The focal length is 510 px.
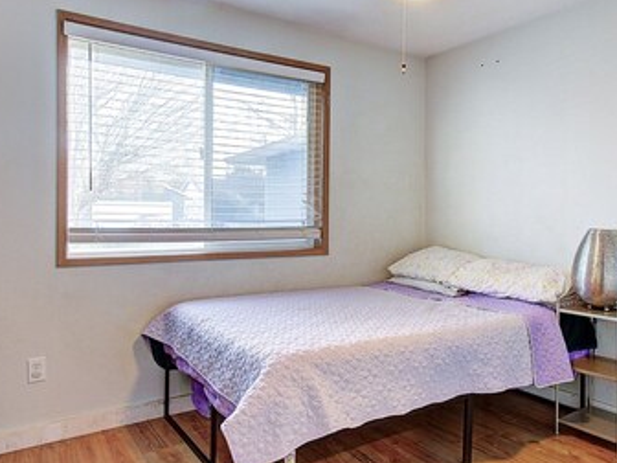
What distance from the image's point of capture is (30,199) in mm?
2575

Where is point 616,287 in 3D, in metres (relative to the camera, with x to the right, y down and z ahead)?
(1.46, 0.27, 2.24)

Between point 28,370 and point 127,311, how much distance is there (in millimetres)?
475

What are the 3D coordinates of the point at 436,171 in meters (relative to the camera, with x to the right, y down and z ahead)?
(0.97, -0.45, 3.71)

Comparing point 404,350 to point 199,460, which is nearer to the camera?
point 404,350

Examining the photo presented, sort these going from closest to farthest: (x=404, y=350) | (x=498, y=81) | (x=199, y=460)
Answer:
(x=404, y=350) → (x=199, y=460) → (x=498, y=81)

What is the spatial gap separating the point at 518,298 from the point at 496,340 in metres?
0.49

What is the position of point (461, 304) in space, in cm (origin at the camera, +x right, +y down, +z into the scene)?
(83, 39, 265)

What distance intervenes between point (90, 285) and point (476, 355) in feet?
6.20

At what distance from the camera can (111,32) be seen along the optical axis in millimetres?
2699

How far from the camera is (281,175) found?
10.7 ft

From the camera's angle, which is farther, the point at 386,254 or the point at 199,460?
the point at 386,254

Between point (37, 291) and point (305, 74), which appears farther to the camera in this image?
point (305, 74)

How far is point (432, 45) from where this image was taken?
3.46 m

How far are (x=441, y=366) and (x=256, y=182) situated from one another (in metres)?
1.64

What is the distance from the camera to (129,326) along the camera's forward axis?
111 inches

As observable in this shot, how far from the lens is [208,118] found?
3011mm

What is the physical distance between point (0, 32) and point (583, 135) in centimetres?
292

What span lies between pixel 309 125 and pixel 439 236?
1.25 metres

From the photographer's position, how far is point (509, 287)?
8.79 feet

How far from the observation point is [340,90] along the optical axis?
11.1ft

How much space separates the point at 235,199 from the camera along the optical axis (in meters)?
3.13

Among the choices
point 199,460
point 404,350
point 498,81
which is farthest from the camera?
point 498,81
